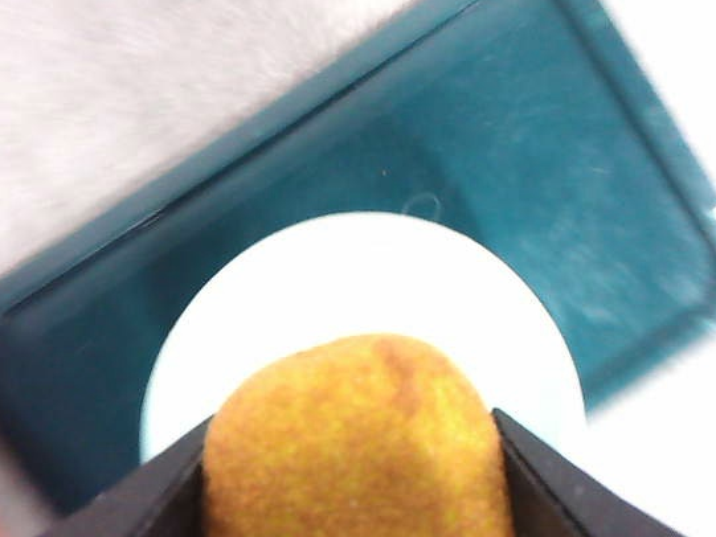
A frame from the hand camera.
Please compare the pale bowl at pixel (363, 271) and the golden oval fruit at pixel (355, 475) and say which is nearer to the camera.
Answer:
The golden oval fruit.
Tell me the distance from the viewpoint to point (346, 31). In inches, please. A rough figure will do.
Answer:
9in.
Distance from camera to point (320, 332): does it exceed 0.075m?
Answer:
Yes.
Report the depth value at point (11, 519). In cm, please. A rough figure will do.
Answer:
21cm.
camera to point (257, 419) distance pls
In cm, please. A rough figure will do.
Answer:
10cm.
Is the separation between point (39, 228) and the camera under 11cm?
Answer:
No.
